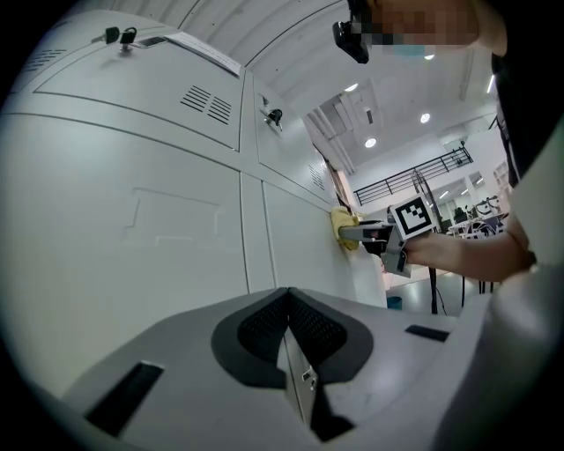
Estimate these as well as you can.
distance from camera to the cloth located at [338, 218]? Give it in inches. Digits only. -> 12.3
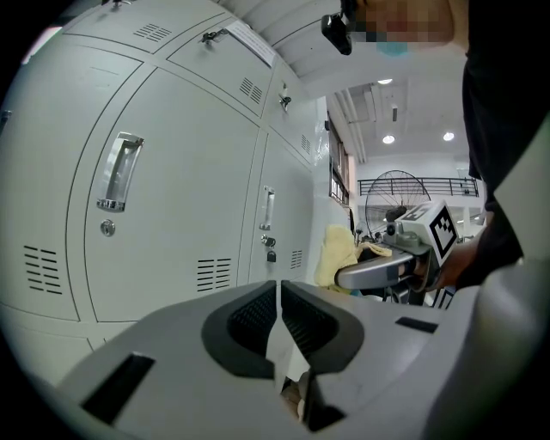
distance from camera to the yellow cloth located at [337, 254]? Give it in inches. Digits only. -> 5.9
